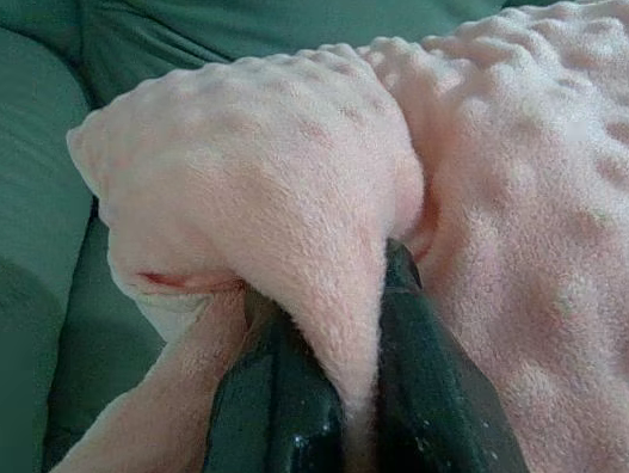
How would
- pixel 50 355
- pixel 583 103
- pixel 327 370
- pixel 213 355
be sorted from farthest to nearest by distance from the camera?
1. pixel 50 355
2. pixel 583 103
3. pixel 213 355
4. pixel 327 370

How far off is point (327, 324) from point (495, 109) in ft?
0.248

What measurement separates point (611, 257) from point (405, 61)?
81 mm

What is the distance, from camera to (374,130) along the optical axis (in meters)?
0.101

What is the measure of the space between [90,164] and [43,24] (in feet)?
1.539

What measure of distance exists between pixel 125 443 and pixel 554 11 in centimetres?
17.3

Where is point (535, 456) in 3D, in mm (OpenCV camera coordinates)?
(33, 33, 72)

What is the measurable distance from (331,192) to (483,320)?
1.42 inches

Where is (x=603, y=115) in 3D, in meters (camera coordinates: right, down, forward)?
(0.069, -0.029, 0.116)

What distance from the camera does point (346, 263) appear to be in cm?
6.8

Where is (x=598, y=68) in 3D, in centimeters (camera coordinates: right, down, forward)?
(7.6, -4.5, 13.1)

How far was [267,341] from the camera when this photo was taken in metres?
0.066

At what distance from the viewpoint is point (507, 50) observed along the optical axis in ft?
0.435

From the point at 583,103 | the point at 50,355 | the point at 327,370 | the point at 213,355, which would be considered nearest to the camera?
the point at 327,370

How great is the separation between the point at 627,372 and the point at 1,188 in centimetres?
41.9

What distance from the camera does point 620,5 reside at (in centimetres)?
14.9

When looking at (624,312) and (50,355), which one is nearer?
(624,312)

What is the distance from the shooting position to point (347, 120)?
98mm

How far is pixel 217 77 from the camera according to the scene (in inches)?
5.11

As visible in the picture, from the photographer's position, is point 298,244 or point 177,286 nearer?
point 298,244

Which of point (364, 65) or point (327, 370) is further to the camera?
point (364, 65)

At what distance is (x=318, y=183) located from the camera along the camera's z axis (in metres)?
0.074

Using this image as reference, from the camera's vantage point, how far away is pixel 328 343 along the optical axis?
0.209ft
